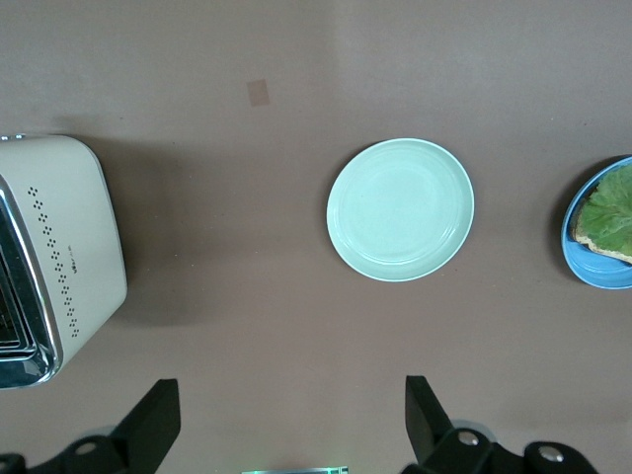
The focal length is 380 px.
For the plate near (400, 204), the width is 20cm.
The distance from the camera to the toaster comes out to 40cm.
